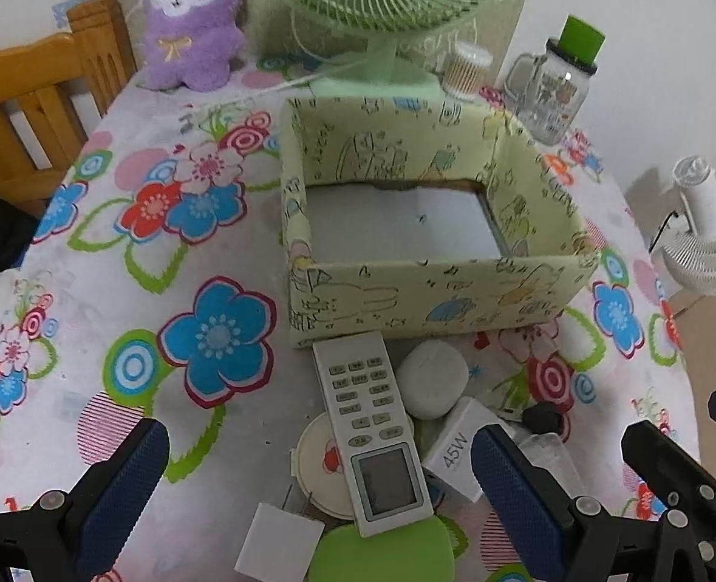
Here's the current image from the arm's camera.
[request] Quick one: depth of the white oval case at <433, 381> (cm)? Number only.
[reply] 23.8
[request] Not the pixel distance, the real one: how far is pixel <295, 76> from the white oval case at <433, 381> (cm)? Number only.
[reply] 42.1
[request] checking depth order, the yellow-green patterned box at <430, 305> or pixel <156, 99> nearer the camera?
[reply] yellow-green patterned box at <430, 305>
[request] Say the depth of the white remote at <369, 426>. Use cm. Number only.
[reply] 20.6
